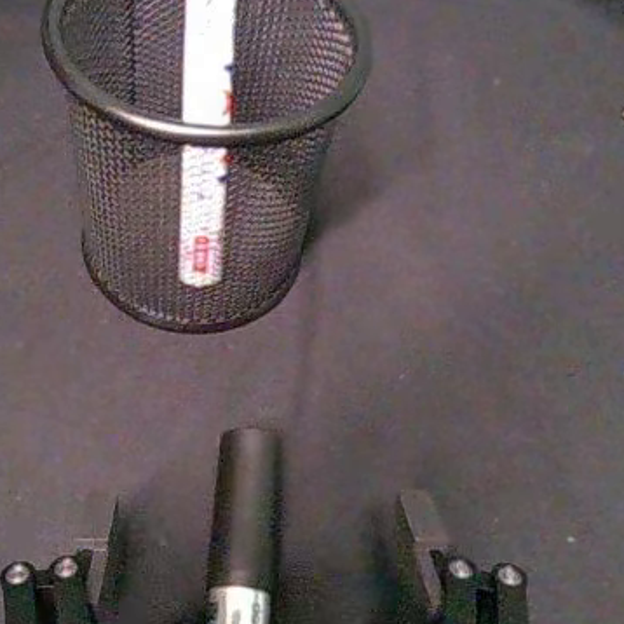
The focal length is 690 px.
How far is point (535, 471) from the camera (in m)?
0.223
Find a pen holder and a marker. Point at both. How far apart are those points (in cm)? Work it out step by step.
Pen holder: at (128, 210), depth: about 19.8 cm
Marker: at (210, 18), depth: about 20.1 cm
Offset across the image: about 6.1 cm
Depth offset = 20.1 - 19.8 = 0.3 cm
Distance = sqrt(offset across the image^2 + depth offset^2) = sqrt(6.1^2 + 0.3^2) = 6.1 cm
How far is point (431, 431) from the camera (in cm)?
22.8
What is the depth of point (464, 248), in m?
0.273
